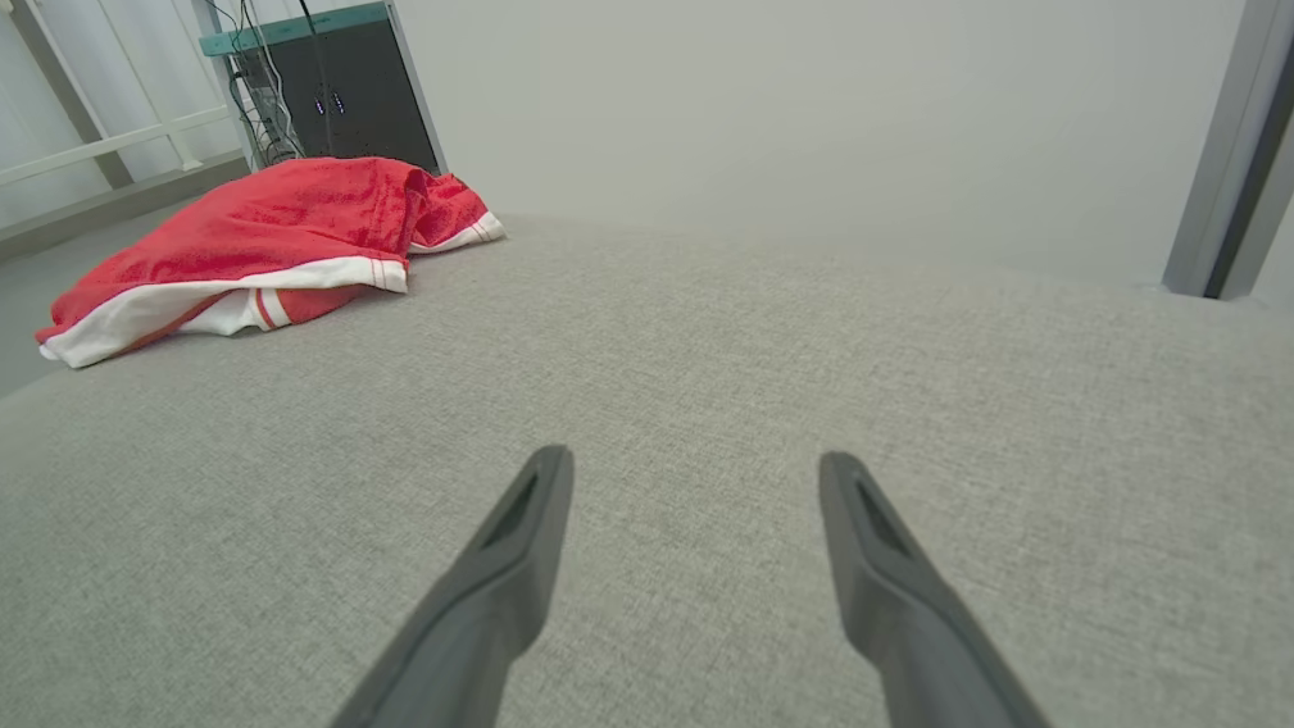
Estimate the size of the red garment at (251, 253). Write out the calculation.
True size ~ 26.1 cm
Opposite edges: (52, 314), (468, 189)
Size in pixels = sqrt((468 - 52)**2 + (314 - 189)**2) = 434 px
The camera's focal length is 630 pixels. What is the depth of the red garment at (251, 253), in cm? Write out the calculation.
Distance from the camera = focal length * true size / size in pixels = 630 * 26.1 / 434 = 37.9 cm
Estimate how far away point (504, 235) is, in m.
0.452
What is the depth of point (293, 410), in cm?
26.8
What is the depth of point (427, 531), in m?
0.195
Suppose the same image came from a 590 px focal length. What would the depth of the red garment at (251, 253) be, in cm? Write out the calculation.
Distance from the camera = focal length * true size / size in pixels = 590 * 26.1 / 434 = 35.5 cm
